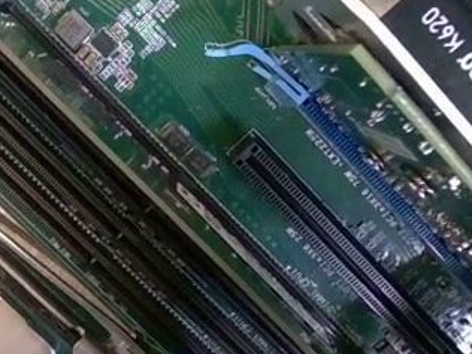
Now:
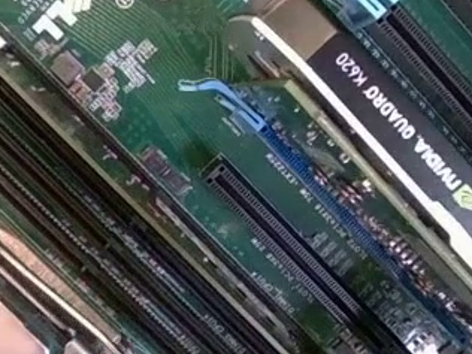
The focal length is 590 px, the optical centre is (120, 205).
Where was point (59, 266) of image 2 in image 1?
[65, 257]
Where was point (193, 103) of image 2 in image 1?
[221, 71]
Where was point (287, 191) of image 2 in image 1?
[330, 174]
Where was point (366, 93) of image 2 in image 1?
[461, 62]
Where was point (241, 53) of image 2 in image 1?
[284, 9]
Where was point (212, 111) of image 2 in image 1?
[244, 79]
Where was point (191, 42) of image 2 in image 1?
out of view
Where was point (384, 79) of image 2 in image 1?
out of view
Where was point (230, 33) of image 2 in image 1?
out of view
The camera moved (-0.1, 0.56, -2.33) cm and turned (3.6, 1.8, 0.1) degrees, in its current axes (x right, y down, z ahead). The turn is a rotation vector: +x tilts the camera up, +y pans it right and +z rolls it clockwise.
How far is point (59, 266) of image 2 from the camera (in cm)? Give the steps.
In image 1: (65, 257)
Lens distortion: small
Corrected for the turn = (65, 257) rotated by (-3.6, -1.8, -0.1) degrees = (46, 295)
Parallax in y = 295 - 266 = 29 px
Pixels from centre = 295 - 205 = 90 px
Depth = (focal length * move down - pixels from centre * move ahead) / parallax = (590 * 0.56 - 90 * (-2.33)) / 29 = (330.4 - (-209.7)) / 29 = 540.1 / 29 = 18.6 cm
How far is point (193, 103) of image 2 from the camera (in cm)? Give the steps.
In image 1: (221, 71)
Lens distortion: small
Corrected for the turn = (221, 71) rotated by (-3.6, -1.8, -0.1) degrees = (201, 110)
Parallax in x = 201 - 193 = 8 px, too small to triangulate
Depth ≈ 17.2 cm
